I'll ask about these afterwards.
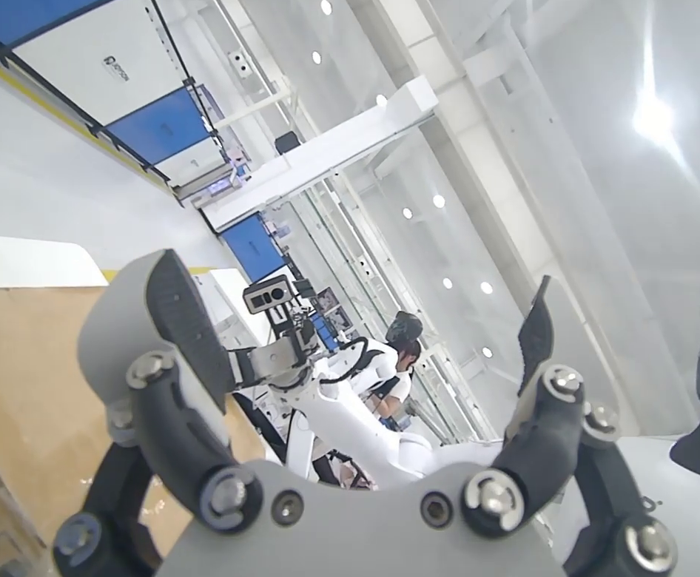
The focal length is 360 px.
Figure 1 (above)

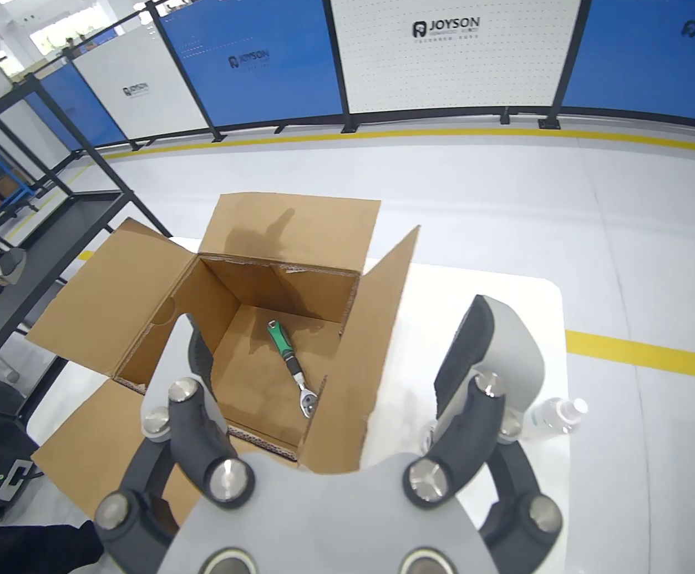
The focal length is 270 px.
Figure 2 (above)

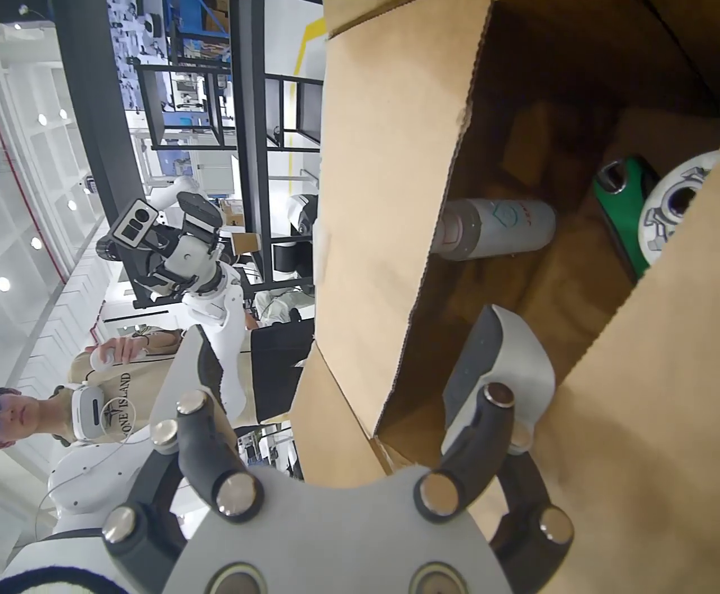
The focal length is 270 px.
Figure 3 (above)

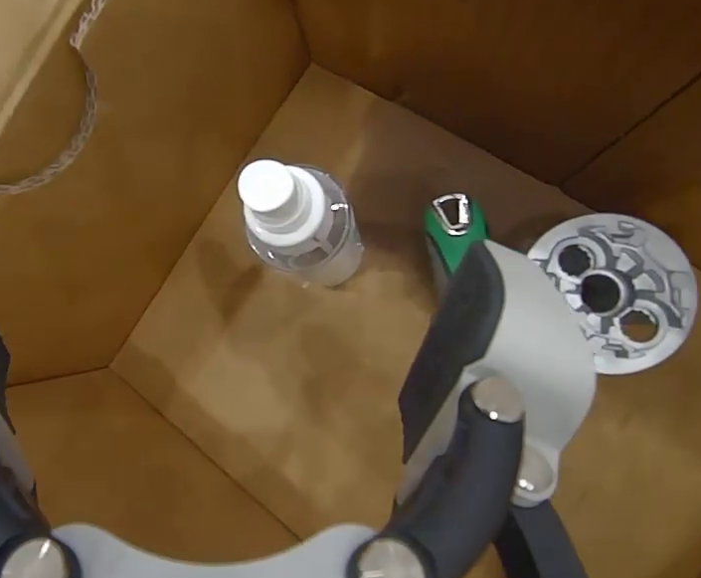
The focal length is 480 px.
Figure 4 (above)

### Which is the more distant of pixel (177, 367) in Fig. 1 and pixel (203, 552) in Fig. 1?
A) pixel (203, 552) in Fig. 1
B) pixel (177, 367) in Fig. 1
B

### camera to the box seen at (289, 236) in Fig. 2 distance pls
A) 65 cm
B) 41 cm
B

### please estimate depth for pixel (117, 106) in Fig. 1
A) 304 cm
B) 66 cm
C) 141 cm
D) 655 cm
A

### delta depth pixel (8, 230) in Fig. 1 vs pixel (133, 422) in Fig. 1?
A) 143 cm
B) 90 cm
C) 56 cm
A

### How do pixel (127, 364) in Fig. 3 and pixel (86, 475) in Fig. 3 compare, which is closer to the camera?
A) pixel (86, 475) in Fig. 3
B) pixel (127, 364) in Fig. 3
A

